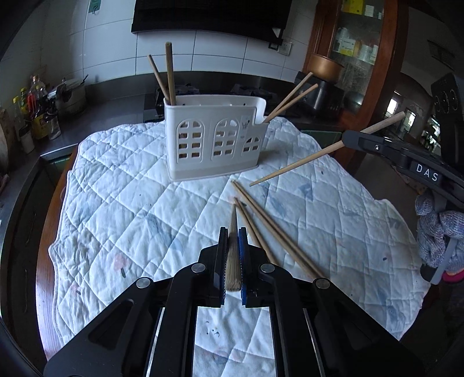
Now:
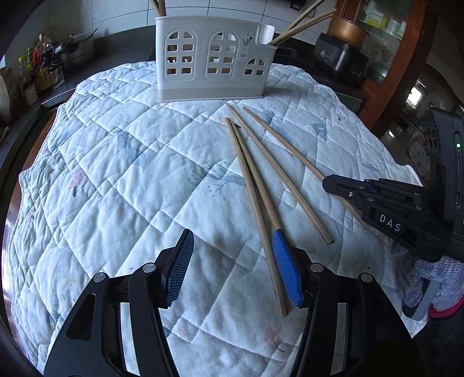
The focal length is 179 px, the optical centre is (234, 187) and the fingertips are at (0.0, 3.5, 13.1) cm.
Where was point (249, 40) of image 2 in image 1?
[247, 123]
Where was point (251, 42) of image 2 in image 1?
[249, 124]
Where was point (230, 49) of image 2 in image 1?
[232, 133]
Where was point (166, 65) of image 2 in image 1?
[178, 151]
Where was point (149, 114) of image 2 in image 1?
[168, 196]
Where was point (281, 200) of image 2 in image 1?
[284, 262]
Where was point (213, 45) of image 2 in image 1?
[218, 132]
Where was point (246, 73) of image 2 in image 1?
[244, 151]
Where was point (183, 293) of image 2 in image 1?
[233, 334]
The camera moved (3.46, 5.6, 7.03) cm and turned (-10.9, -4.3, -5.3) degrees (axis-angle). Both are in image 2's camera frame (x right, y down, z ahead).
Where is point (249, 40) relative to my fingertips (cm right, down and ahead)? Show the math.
Same point in image 1: (247, 123)
Lens distortion: too large to triangulate
Depth ≈ 19.8 cm
Right of the camera ≈ 2.3 cm
Down from the camera ≈ -21.8 cm
Offset = (right, down, depth) - fingertips = (2.3, -21.8, 19.8) - (0.0, 3.5, 13.1) = (2.3, -25.3, 6.7) cm
Between the fingers? no
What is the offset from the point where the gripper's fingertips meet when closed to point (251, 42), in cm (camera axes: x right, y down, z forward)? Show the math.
Same point in image 1: (249, 124)
Lens distortion: too large to triangulate
Depth ≈ 20.1 cm
Right of the camera ≈ 2.6 cm
Down from the camera ≈ -21.7 cm
Offset = (right, down, depth) - fingertips = (2.6, -21.7, 20.1) - (0.0, 3.5, 13.1) = (2.6, -25.2, 7.0) cm
Between the fingers? no
